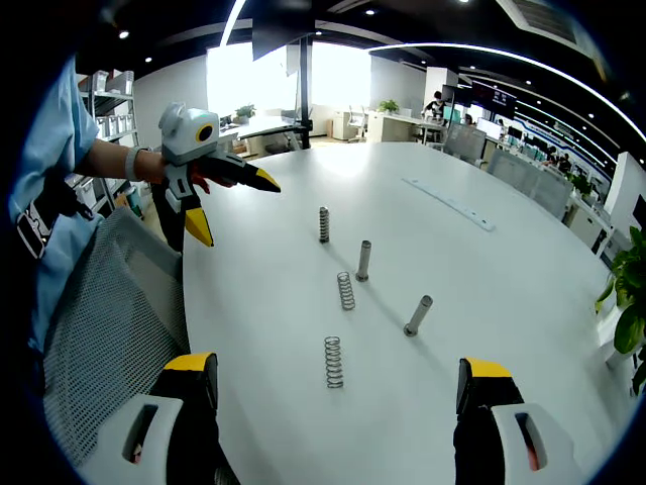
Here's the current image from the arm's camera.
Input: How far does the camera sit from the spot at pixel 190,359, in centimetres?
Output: ~8.2 centimetres
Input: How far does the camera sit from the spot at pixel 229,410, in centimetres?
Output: ~15.0 centimetres
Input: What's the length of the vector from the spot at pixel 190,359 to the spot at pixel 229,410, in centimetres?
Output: ~12.0 centimetres
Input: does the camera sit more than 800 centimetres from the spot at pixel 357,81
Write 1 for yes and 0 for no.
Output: 0
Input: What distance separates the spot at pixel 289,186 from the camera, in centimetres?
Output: ~50.7 centimetres
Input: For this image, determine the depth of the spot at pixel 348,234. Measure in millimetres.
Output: ~357 millimetres
